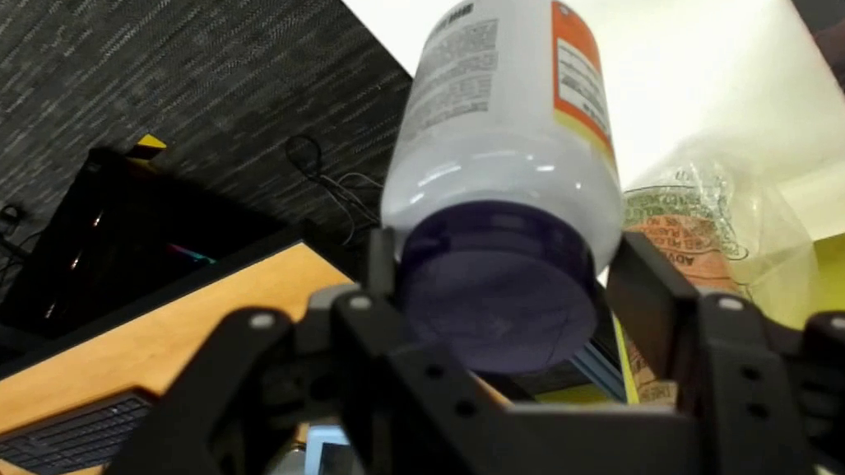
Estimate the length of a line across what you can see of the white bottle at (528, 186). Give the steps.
Actual size ≈ 5.9 cm
Opposite edges: (395, 150), (621, 212)
Size in the image = sqrt((621 - 395)^2 + (212 - 150)^2) = 234 px
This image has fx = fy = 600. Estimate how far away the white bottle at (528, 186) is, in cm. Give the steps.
Distance from the camera = focal length * actual size / size in the image = 600 * 5.9 / 234 = 15.1 cm
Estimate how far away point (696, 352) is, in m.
0.109
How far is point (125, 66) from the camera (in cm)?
130.1
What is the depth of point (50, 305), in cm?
127.7
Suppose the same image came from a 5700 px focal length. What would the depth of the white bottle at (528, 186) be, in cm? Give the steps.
Distance from the camera = focal length * actual size / size in the image = 5700 * 5.9 / 234 = 143.7 cm
